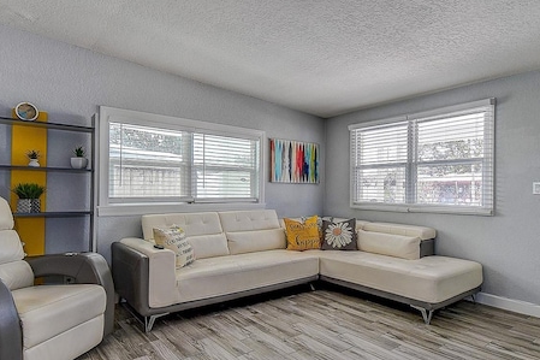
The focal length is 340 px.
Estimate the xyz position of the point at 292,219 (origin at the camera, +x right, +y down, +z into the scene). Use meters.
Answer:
(0.31, 0.52, 4.38)

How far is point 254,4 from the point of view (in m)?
2.39

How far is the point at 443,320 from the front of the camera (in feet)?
9.68

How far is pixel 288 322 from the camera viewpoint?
2.99 metres

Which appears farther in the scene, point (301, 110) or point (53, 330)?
point (301, 110)

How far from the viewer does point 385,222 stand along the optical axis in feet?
14.5

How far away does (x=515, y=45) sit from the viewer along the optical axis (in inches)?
106

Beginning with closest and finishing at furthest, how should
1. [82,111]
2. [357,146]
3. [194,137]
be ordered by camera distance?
[82,111], [194,137], [357,146]

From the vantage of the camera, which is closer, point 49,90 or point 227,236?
point 49,90

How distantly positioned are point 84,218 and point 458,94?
13.6ft

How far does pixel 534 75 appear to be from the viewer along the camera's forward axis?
316 centimetres

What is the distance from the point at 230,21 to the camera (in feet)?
8.65

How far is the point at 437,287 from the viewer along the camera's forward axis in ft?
9.37

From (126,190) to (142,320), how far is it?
4.40ft

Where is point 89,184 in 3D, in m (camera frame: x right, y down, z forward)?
(-1.70, 0.05, 3.43)

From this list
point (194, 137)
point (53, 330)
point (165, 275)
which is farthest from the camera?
point (194, 137)

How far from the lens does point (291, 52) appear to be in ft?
10.2

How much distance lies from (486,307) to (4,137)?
476 cm

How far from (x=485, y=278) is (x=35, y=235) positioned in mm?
4362

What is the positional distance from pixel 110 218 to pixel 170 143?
3.35 feet

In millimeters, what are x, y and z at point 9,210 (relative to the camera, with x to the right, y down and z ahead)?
(-1961, 235, 2767)

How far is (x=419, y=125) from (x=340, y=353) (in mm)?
2966
